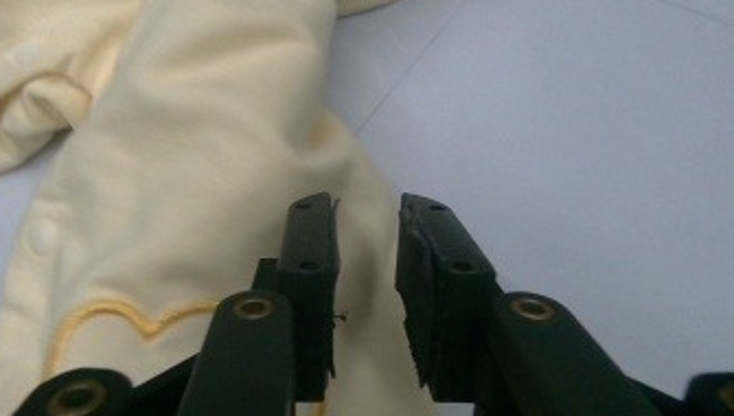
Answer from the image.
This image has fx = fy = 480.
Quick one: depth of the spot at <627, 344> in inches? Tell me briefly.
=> Seen from the camera, the spot at <627, 344> lies at a depth of 5.4 inches.
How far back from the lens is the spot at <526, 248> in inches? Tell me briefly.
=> The spot at <526, 248> sits 5.9 inches from the camera.
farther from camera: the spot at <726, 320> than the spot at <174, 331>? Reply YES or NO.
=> YES
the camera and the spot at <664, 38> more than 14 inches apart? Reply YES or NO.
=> NO
